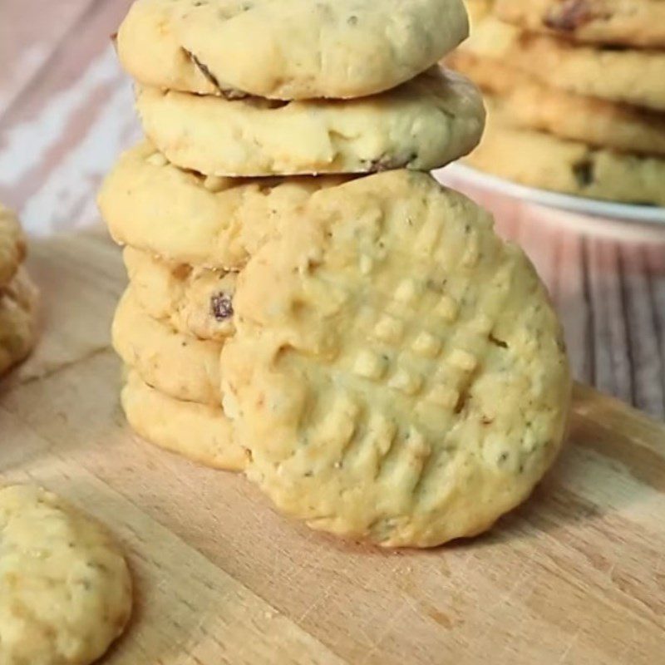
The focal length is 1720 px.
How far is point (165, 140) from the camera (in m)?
0.284
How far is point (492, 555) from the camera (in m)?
0.282
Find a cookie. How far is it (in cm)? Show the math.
Location: (394, 366)
Opposite edges: (354, 184), (437, 543)
Apparent size = sqrt((437 - 354)^2 + (543 - 184)^2) = 368 px
Physical size: about 5.9 cm
Distance from the camera = focal length * physical size / apparent size = 1720 * 5.9 / 368 = 27.6 cm
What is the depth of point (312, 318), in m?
0.271
